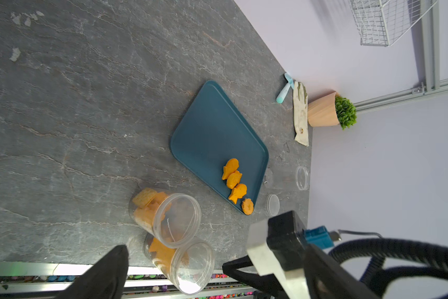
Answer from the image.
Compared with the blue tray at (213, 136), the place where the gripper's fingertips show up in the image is lower.
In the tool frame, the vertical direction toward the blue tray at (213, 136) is down.
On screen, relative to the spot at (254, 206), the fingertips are lower.
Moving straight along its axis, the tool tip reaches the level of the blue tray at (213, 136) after 0.345 meters.
